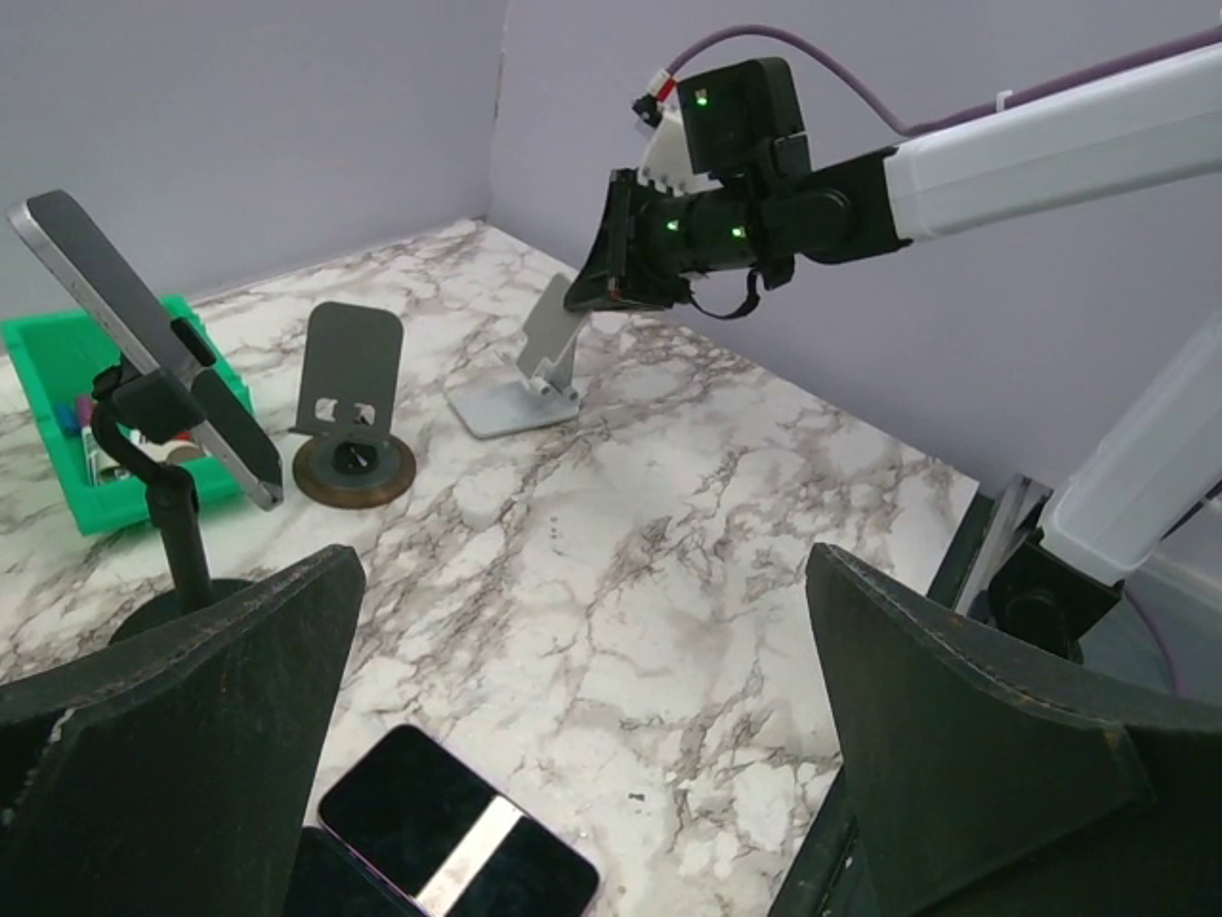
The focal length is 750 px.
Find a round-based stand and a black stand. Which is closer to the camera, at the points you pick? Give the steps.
Round-based stand: pixel (340, 472), depth: about 57.7 cm
Black stand: pixel (155, 405), depth: about 28.7 cm
Depths: 28.7 < 57.7
Closer to the camera: black stand
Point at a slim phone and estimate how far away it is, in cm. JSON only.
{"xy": [52, 224], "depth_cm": 26.9}
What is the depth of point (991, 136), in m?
0.387
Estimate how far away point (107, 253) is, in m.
0.309
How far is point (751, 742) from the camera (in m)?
0.486
